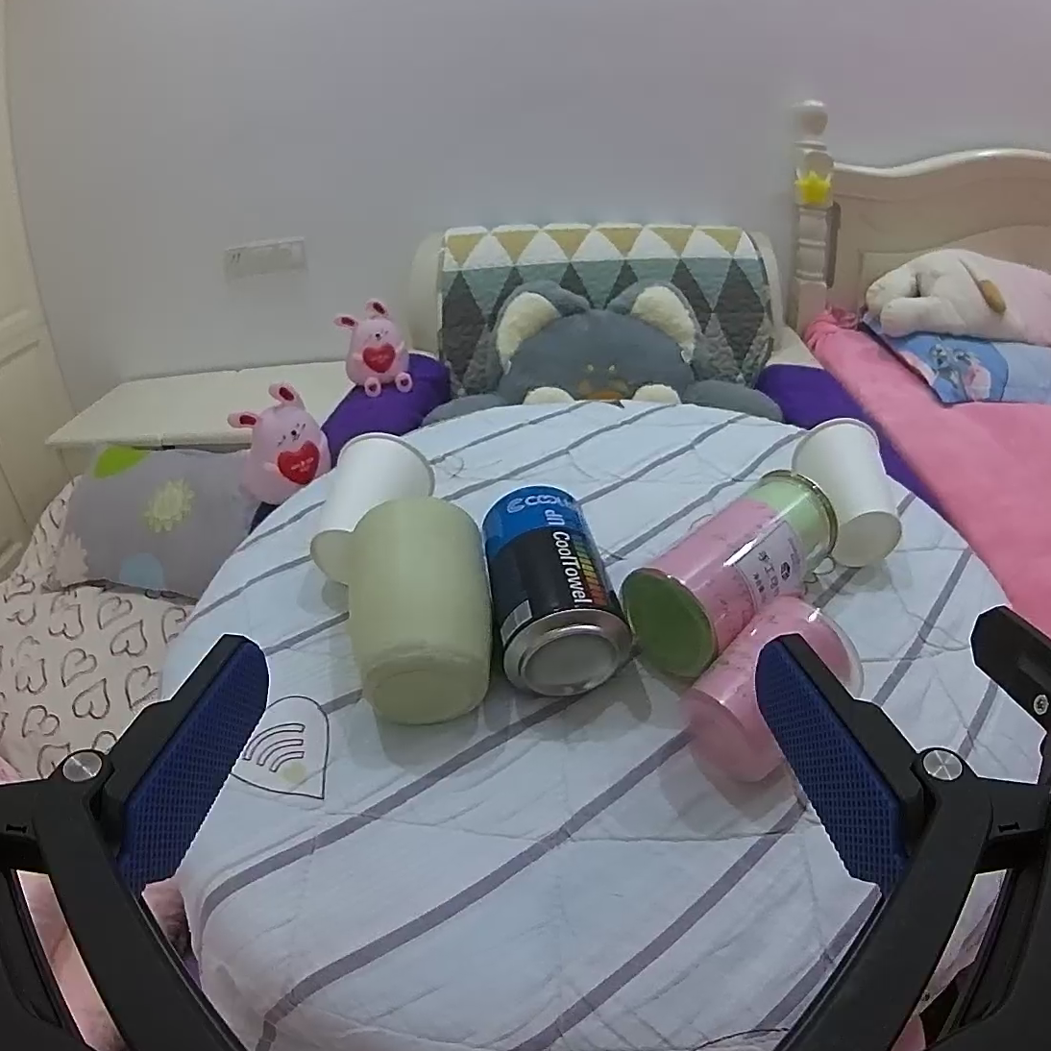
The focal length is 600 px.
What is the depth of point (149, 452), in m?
1.117
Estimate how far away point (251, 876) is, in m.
0.195
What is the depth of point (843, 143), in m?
0.990
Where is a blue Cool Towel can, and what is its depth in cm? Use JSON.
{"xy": [566, 636], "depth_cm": 26.0}
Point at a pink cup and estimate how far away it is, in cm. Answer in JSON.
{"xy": [731, 741], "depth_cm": 21.6}
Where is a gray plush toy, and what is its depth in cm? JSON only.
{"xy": [560, 350], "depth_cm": 98.8}
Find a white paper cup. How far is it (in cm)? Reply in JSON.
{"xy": [838, 458], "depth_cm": 35.0}
